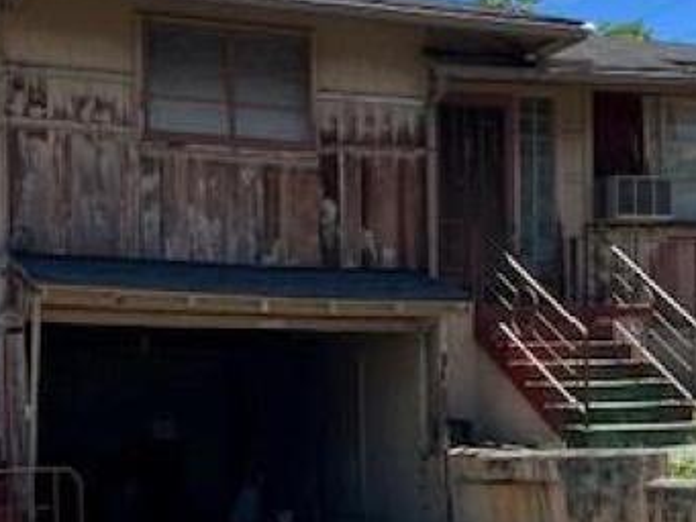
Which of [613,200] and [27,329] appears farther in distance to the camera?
[613,200]

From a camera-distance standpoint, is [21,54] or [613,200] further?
[613,200]

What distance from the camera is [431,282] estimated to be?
14.4m

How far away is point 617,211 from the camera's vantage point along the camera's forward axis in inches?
648

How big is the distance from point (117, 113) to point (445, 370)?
3802 millimetres

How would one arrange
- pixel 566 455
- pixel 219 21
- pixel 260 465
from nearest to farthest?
pixel 566 455 → pixel 219 21 → pixel 260 465

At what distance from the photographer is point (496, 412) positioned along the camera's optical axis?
14.3 m

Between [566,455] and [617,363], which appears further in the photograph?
[617,363]

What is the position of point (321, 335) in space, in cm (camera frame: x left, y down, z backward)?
(29, 80, -1666)

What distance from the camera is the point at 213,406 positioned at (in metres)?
19.2

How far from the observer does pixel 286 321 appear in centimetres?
1378

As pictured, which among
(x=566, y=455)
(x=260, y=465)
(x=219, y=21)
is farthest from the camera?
(x=260, y=465)

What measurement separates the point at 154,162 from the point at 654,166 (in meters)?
5.81

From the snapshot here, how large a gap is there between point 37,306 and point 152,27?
297 cm

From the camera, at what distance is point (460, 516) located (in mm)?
13434

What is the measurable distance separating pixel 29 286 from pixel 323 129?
351 centimetres

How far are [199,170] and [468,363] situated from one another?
3.14 meters

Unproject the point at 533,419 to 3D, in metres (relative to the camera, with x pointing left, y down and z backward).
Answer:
(-1.65, 1.40, -13.73)

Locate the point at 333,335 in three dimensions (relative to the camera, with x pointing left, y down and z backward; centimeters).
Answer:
(15, 78, -1629)

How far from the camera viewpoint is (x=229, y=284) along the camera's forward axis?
1334 cm

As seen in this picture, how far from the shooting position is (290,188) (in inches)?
566

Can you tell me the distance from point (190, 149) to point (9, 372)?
259cm

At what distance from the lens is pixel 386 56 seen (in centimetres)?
1489
